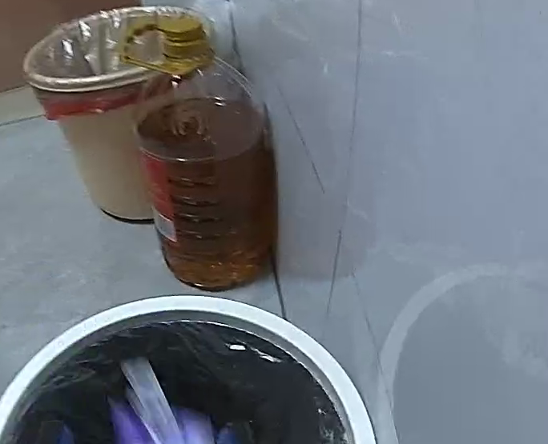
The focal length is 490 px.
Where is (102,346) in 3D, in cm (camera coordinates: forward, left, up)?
(32.7, 12.1, -8.8)

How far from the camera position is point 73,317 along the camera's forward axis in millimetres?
643

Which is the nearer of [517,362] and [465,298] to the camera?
[517,362]

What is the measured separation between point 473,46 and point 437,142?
0.05m

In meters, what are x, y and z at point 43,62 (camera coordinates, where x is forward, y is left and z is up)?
(0.651, 0.323, 0.252)

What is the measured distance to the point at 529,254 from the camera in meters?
0.13

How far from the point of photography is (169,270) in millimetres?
710

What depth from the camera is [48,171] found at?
0.89 m

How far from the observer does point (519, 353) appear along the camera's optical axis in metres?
0.14

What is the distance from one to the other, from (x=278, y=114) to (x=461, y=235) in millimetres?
365

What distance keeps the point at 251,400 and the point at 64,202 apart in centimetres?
60.4

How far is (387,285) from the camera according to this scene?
0.26 meters

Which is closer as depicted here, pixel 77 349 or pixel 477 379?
pixel 477 379

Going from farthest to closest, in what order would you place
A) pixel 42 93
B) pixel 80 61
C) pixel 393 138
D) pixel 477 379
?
pixel 80 61, pixel 42 93, pixel 393 138, pixel 477 379

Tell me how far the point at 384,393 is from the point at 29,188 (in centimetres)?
80.4

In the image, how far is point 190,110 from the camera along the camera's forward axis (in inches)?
22.76

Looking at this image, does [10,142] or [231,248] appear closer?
[231,248]

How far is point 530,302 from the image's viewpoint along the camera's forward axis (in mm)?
130

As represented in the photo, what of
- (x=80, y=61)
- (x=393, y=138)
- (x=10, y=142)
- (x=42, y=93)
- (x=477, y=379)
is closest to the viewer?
(x=477, y=379)

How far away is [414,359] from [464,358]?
2.09 inches

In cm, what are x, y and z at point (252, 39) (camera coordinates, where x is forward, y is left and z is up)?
(59.6, 1.6, 23.1)

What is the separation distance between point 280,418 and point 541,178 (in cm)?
28.5

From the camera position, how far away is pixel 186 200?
0.58 metres
